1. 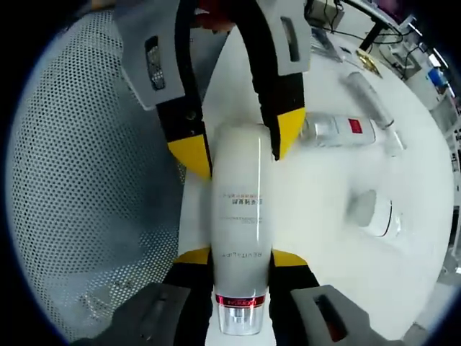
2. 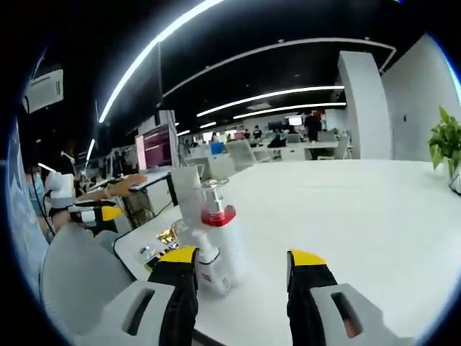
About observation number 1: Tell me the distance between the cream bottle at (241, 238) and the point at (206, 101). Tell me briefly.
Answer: The distance is about 13.2 cm.
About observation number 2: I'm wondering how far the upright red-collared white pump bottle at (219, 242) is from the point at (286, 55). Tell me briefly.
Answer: Roughly 392.5 cm.
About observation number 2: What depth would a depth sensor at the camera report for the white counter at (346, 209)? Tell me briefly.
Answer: That's 34.6 cm.
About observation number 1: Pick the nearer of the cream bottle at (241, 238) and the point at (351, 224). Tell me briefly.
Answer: The closer one is the cream bottle at (241, 238).
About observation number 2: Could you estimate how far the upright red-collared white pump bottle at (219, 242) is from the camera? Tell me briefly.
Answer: The camera is 17.1 cm from the upright red-collared white pump bottle at (219, 242).
